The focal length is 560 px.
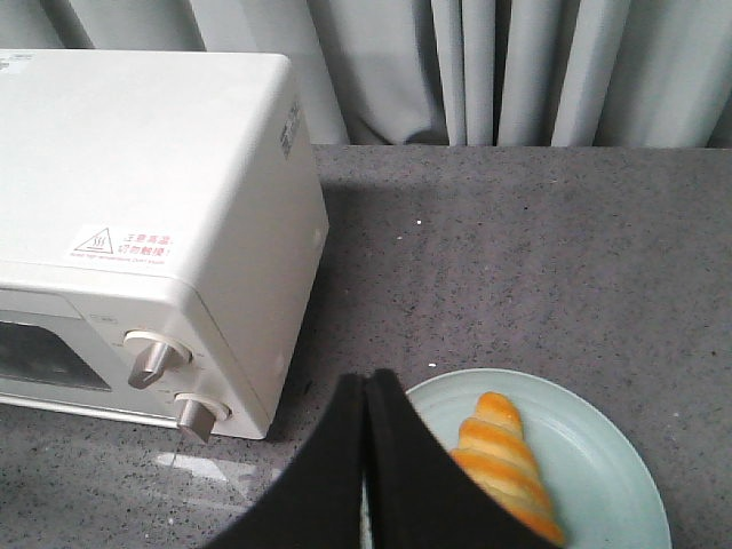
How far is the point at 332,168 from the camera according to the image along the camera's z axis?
1.994 feet

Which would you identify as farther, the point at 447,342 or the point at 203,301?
the point at 447,342

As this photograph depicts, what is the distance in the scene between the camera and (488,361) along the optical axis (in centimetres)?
44.5

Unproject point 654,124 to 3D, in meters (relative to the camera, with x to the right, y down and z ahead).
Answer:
(0.289, -0.141, 0.575)

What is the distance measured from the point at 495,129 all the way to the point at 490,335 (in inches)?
10.24

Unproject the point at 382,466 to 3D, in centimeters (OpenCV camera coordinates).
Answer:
(0.2, 2.8, 7.8)

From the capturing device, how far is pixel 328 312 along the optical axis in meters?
0.49

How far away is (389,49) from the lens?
56.4 cm

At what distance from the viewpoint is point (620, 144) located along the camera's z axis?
608 mm

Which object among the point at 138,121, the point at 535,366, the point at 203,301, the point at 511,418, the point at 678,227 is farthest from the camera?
the point at 678,227

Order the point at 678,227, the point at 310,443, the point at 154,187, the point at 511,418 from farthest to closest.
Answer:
the point at 678,227 → the point at 511,418 → the point at 154,187 → the point at 310,443

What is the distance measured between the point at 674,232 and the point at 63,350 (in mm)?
491

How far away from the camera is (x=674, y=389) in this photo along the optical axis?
41.6cm

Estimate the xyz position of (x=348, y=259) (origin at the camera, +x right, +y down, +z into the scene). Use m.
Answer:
(-0.021, -0.003, 0.528)

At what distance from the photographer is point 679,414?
405 mm

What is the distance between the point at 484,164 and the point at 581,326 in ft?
0.69

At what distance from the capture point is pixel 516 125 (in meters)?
0.59

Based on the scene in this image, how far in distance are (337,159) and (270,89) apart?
260 millimetres

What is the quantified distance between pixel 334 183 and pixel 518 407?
302 millimetres

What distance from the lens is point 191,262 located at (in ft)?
0.90

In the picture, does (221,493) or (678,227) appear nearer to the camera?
(221,493)

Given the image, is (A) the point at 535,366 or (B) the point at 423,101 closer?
(A) the point at 535,366

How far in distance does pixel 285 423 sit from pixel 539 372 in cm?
20.0
